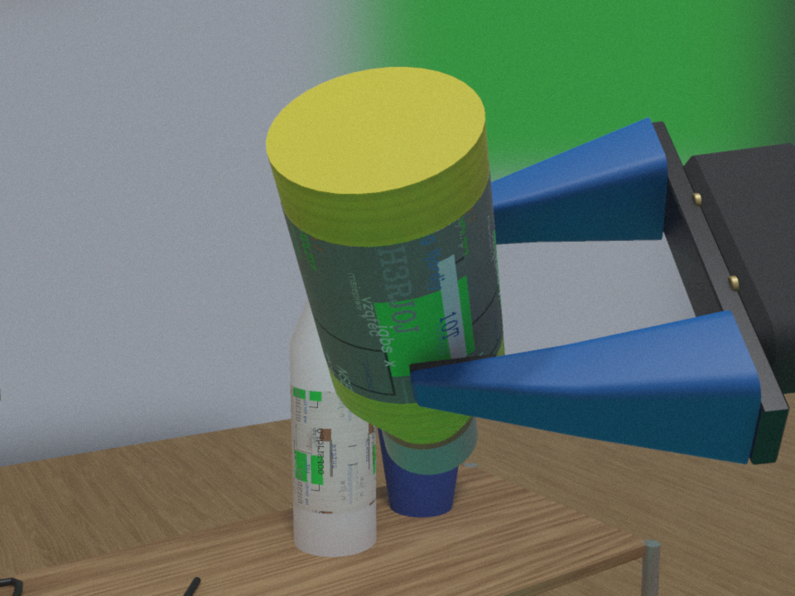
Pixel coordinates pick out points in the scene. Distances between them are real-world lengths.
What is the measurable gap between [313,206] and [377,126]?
2.6cm

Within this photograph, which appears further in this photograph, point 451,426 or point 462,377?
point 451,426

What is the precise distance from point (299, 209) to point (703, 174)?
12.0 centimetres

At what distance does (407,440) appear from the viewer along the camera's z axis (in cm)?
27.4

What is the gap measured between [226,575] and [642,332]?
635 millimetres

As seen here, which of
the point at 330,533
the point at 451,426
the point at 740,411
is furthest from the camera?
the point at 330,533

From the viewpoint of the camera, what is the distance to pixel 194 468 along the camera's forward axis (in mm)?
3840

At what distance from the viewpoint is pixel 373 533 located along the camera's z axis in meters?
0.835

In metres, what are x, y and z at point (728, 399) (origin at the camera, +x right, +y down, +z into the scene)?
(0.073, 0.022, 0.203)

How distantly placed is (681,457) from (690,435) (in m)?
3.970

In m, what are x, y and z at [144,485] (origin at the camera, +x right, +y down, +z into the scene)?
(-1.004, 0.744, 3.649)

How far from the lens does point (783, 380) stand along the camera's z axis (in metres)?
0.222

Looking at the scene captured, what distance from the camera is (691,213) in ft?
0.822

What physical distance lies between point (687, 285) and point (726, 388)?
0.186 feet

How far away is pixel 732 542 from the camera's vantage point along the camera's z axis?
121.29 inches

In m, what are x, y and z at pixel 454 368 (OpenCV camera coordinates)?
(0.014, 0.018, 0.228)

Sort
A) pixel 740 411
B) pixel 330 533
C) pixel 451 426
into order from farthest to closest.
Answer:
pixel 330 533
pixel 451 426
pixel 740 411

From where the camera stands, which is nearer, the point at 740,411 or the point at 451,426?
the point at 740,411

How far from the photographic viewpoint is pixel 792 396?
4.954 meters

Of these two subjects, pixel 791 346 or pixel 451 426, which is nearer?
pixel 791 346

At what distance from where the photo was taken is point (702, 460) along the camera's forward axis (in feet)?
12.833

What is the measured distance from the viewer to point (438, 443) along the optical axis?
276 mm
